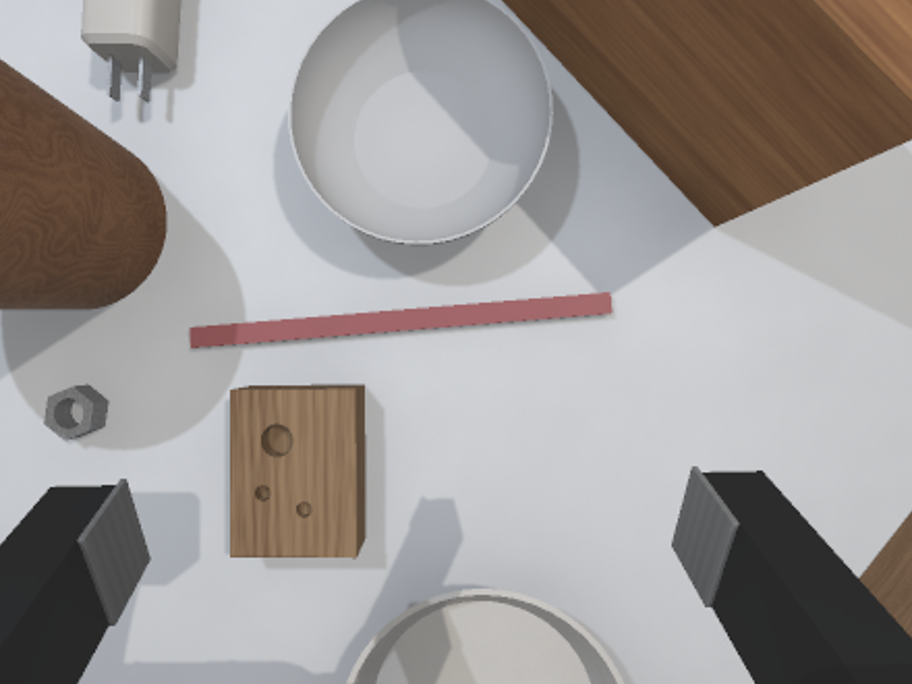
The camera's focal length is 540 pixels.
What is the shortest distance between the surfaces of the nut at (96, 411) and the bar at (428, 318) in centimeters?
About 4 centimeters

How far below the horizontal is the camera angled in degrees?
About 90 deg

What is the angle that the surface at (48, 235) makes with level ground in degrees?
About 87 deg

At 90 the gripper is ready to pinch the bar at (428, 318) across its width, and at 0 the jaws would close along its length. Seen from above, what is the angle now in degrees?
About 4 deg

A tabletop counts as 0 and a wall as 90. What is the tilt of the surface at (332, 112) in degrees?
About 40 deg

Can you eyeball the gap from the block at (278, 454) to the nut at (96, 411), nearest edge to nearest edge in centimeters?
About 6 centimeters

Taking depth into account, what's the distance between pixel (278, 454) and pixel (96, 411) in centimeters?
About 8 centimeters

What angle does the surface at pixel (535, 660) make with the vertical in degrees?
About 90 deg

